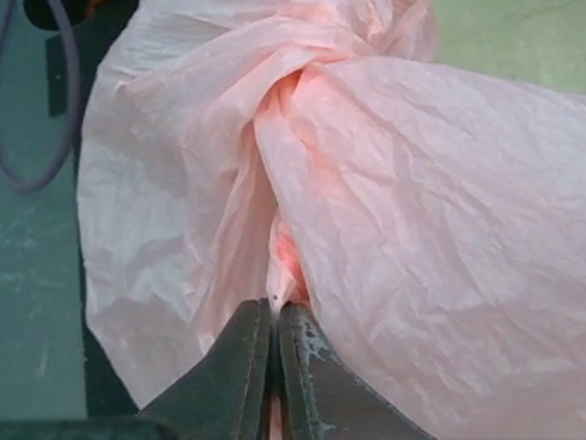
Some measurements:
Along the camera's viewing axis, the bunched knot at (318, 89) is 142 mm out.
The segment joining the surface at (415, 145) and the bunched knot at (318, 89) has a length of 22 mm.
In the depth comparison of the surface at (435, 174) and the surface at (347, 435), the closer one is the surface at (347, 435).
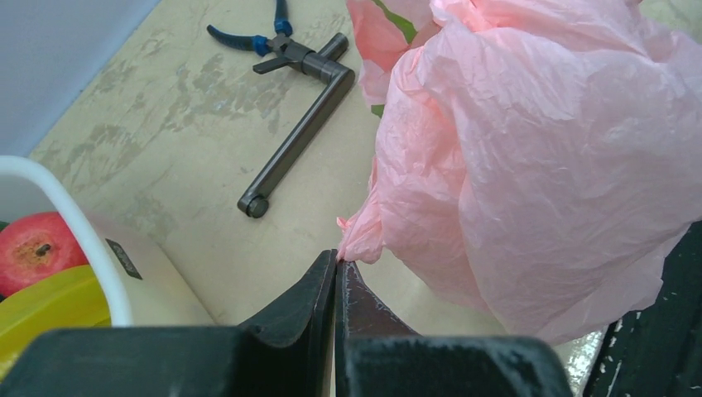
Along the camera's viewing axis, the surface at (554, 30) is 114 mm out.
The segment joining the bag at (362, 236) and the surface at (554, 30) has a length of 95 mm.
In the depth comparison of the bag at (362, 236) and the red apple at (33, 249), the closer one is the bag.
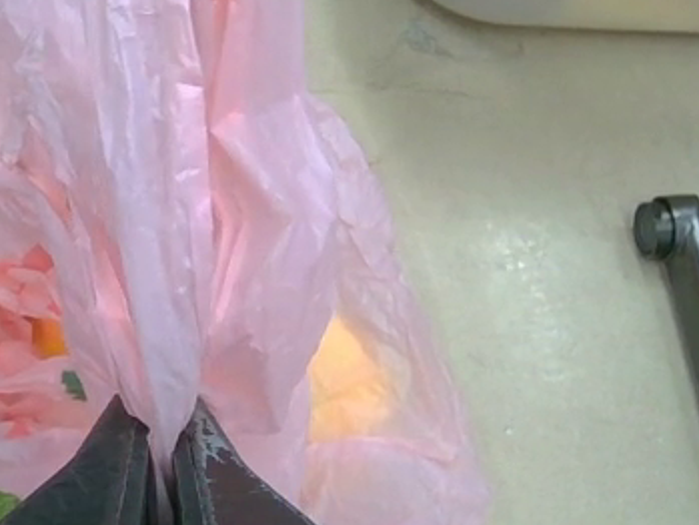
Along the camera's viewing axis, the orange glow at (341, 377) is 296 mm out.
The segment joining the orange glow at (341, 377) and the surface at (547, 153) has a length of 176 mm.
In the depth comparison of the surface at (547, 153) and the surface at (151, 25), the closer one is the surface at (151, 25).
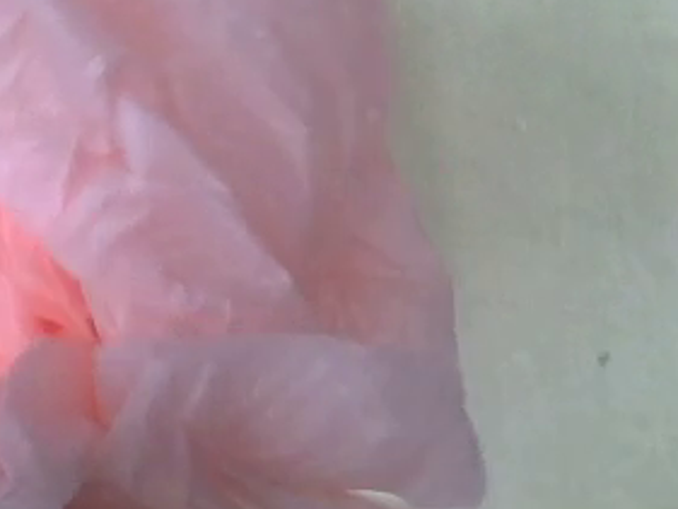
Along the camera's viewing axis, the surface at (297, 447) is 129 mm out.
The segment joining the surface at (664, 223) and the surface at (491, 423) has a length of 66 mm.
